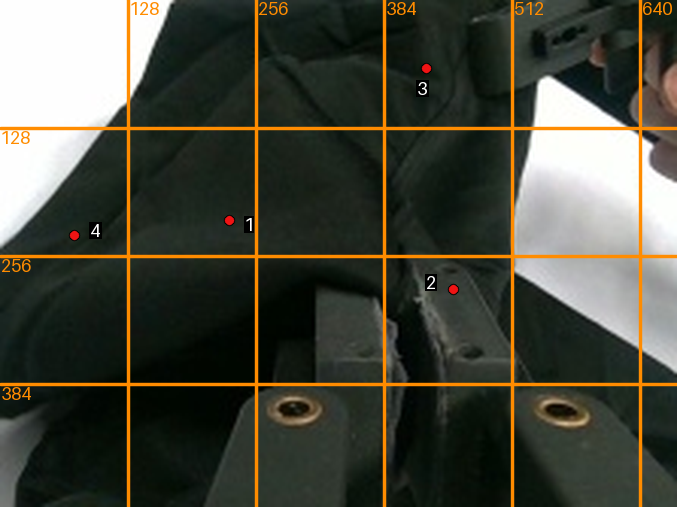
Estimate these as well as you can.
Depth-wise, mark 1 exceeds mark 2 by 3.1 centimeters.
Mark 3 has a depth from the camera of 18.4 centimeters.
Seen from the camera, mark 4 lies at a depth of 16.6 centimeters.
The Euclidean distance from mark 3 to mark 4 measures 10.4 centimeters.
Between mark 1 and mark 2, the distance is 5.2 centimeters.
